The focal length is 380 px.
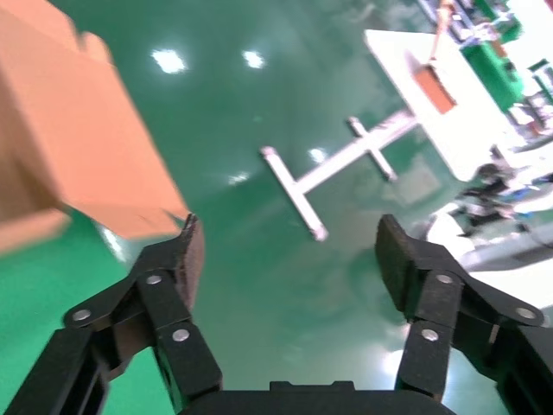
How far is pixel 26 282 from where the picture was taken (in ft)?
1.042

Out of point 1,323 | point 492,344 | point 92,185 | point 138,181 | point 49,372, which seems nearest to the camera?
point 49,372

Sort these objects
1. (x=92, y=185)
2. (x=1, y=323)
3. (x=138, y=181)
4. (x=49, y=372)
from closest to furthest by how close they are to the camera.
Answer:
(x=49, y=372)
(x=1, y=323)
(x=92, y=185)
(x=138, y=181)

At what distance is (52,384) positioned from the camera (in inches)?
2.94

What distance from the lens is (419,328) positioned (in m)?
0.090

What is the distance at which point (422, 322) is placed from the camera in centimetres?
9.2

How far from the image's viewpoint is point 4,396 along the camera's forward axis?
27.5 cm

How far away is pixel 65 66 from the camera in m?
0.404

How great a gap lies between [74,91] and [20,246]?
178 millimetres

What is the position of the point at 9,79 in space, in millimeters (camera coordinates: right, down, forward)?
(-230, -110, 315)

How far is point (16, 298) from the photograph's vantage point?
1.009 ft

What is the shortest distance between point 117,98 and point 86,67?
59mm

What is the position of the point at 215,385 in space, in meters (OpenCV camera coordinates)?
(-0.012, 0.036, 0.076)

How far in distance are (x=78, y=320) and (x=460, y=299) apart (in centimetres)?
10.0

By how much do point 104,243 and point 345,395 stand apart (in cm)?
36.9

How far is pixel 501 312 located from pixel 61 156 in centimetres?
35.4

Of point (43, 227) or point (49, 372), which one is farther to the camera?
point (43, 227)

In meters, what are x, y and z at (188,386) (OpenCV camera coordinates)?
(-0.018, 0.036, 0.074)

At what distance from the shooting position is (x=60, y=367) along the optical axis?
78 mm

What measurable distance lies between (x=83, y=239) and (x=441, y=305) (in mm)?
361

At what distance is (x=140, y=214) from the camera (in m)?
0.426

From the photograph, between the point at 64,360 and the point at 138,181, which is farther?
the point at 138,181

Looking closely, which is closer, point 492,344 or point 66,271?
point 492,344
